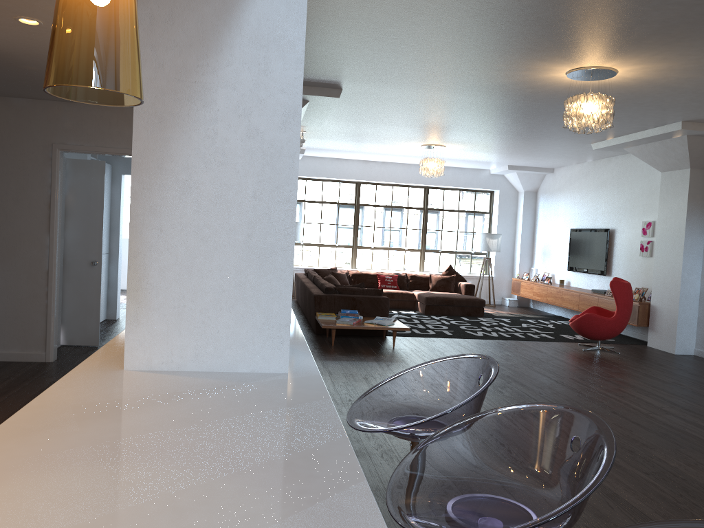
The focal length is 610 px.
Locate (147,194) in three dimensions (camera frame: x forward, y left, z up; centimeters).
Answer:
(221, 74, 25)

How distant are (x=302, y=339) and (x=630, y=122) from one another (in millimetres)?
6314

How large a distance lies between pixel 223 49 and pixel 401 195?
11565 mm

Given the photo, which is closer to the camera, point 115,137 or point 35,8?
point 35,8

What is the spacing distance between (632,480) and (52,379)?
4.60 meters

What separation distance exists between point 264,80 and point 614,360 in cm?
678

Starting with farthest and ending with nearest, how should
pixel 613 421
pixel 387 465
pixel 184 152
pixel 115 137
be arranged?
pixel 115 137
pixel 613 421
pixel 387 465
pixel 184 152

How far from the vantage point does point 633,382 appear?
6451mm

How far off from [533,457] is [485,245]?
38.5ft

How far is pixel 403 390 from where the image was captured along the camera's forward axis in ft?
7.28

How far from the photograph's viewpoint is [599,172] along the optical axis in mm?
10983

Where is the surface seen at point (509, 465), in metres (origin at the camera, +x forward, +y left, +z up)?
(1.56, -0.40, -0.51)

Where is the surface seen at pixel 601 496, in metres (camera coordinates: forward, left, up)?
(3.45, -1.41, -1.32)

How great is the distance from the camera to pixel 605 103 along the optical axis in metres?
5.48

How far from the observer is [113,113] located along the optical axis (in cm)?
587

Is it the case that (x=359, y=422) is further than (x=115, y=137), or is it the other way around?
(x=115, y=137)

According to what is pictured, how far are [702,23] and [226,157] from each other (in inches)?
146

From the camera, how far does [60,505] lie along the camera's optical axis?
1.15 metres

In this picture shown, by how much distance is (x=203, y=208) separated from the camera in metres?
2.24

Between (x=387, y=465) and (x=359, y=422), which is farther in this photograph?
(x=387, y=465)

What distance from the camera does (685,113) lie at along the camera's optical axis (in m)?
6.96

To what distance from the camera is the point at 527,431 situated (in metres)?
1.56

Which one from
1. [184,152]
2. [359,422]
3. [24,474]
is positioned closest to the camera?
[24,474]
